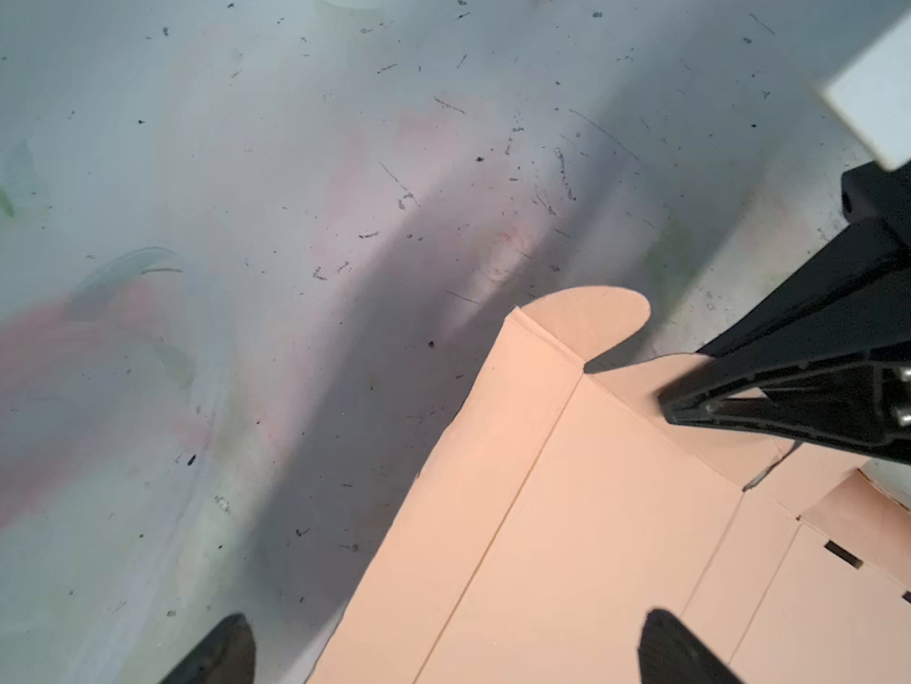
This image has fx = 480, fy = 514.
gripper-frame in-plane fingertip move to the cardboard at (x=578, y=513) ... right: 55 millimeters, down: 49 millimeters
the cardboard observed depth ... 188 millimeters
